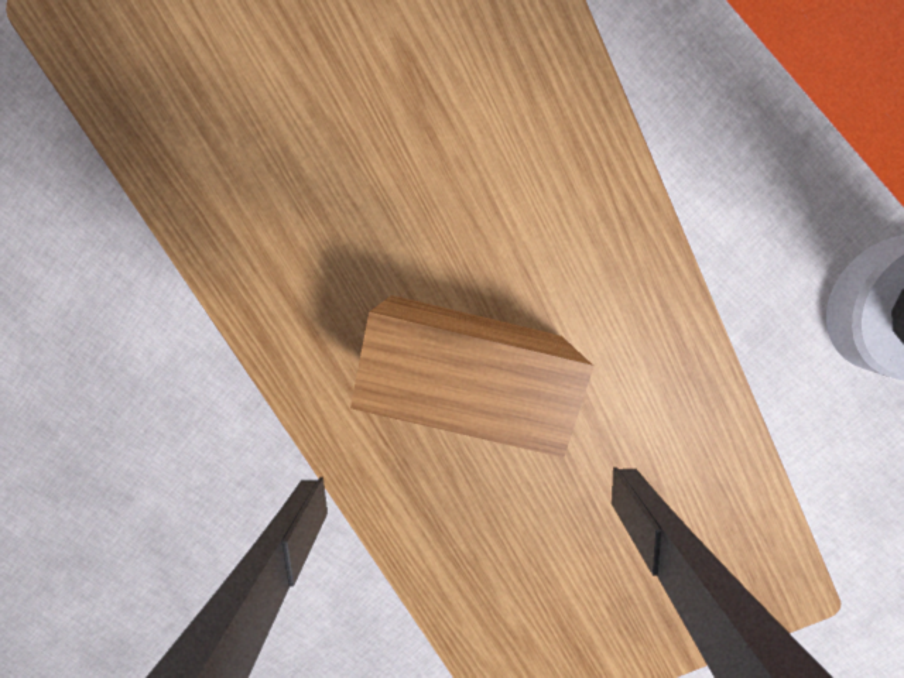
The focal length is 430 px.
The left/right displacement of the block at (471, 376) relative to the tool tip is 0.3 cm to the right.
Taken left-right from the claw, point (793, 302) is located 21.5 cm to the right.
In the tool frame, point (213, 27) is offset from the fingertips by 14.6 cm to the left, 20.1 cm up and 15.5 cm forward.
Pointing the fingers straight at point (512, 240) calls for a shift of 3.1 cm to the right and 8.0 cm up.
The estimated depth of the block at (471, 376) from the camera is 21.8 cm.
